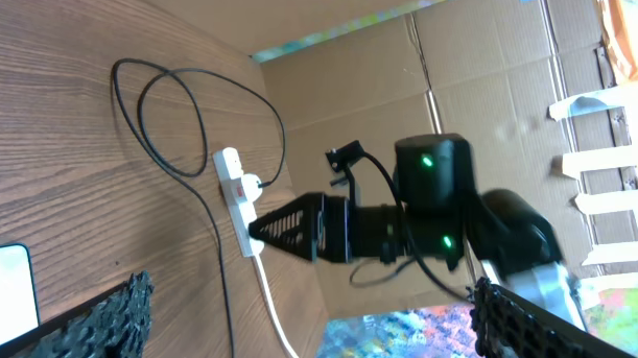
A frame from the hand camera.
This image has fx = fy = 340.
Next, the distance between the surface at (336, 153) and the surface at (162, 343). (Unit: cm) Around 30.8cm
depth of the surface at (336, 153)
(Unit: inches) Around 15.5in
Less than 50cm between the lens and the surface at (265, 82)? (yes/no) No
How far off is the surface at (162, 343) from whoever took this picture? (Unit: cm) Around 40.2cm
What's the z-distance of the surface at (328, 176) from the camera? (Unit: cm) Around 101.1cm
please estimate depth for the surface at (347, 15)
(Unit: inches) Around 33.2in
